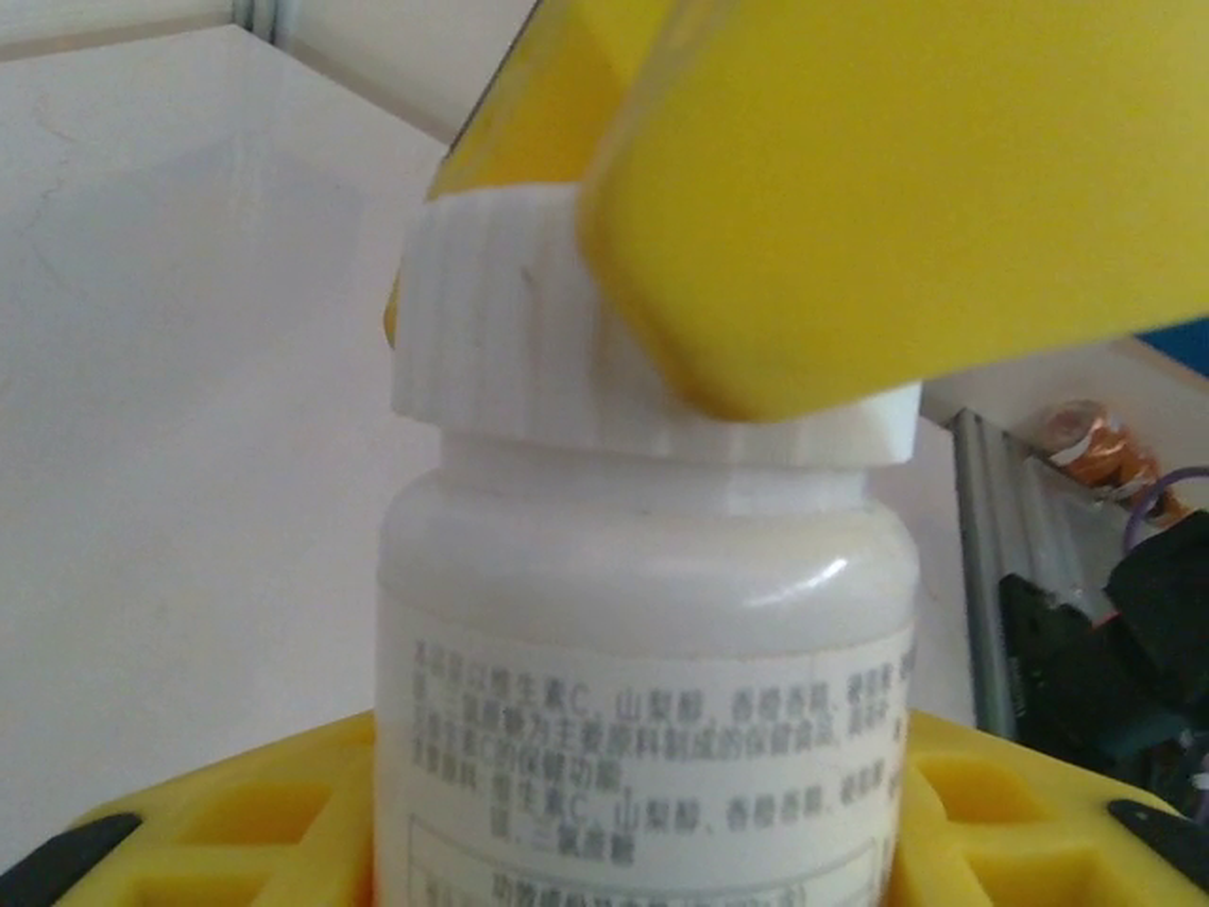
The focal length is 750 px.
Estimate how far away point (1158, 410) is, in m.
0.620
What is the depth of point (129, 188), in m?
0.431
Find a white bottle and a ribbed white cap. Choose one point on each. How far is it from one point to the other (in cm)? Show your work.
White bottle: at (648, 603), depth ≈ 4.8 cm
Ribbed white cap: at (514, 350), depth ≈ 5.2 cm
Gap in the image plane ≈ 1.9 cm
Depth gap = 5.2 - 4.8 = 0.4 cm
Straight-line distance = sqrt(gap in the image plane^2 + depth gap^2) = sqrt(1.9^2 + 0.4^2) = 1.9 cm
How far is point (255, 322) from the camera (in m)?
0.397
